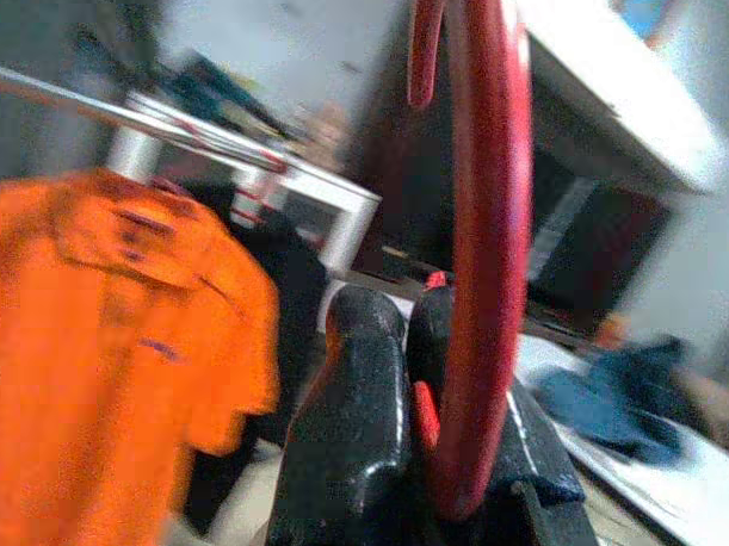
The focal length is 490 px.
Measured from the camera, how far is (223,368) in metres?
0.661

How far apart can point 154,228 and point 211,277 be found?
91 mm

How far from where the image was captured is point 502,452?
0.197 feet

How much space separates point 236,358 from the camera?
663mm

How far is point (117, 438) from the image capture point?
636 mm

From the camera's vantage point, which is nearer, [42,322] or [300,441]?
[300,441]

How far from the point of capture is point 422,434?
0.062 metres

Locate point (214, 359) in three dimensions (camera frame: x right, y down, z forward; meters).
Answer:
(-0.204, 0.118, 0.651)

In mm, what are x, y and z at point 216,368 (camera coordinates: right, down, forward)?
(-202, 132, 657)

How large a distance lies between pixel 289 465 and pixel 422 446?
0.018 m

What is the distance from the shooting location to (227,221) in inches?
27.41

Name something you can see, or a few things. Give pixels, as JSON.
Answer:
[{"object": "rack", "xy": [161, 122]}, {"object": "red hanger", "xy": [490, 224]}]

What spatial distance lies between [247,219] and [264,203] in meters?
0.054

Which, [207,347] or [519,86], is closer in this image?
[519,86]

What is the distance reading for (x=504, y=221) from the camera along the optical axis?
5.0 centimetres

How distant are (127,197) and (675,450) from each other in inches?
36.73

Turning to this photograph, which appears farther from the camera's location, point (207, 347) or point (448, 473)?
point (207, 347)

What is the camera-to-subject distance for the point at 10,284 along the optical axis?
55.5 centimetres
